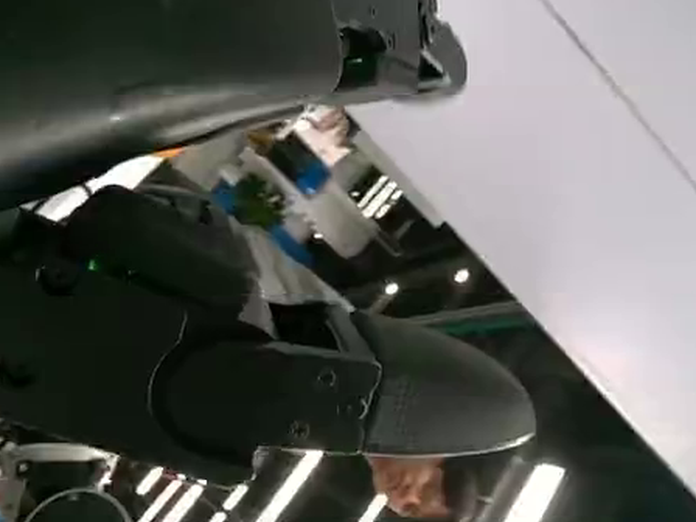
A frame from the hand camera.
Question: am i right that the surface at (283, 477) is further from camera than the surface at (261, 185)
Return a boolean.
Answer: false

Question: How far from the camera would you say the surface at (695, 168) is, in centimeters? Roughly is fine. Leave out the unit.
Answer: 59

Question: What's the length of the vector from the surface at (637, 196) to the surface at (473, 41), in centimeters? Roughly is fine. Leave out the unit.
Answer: 24

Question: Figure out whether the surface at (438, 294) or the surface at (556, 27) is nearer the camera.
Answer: surface at (556, 27)

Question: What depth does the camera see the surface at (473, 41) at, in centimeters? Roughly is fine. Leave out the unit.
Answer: 63

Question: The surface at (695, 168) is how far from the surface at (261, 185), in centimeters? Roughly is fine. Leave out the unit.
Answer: 389

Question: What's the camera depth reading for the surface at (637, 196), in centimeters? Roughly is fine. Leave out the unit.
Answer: 65

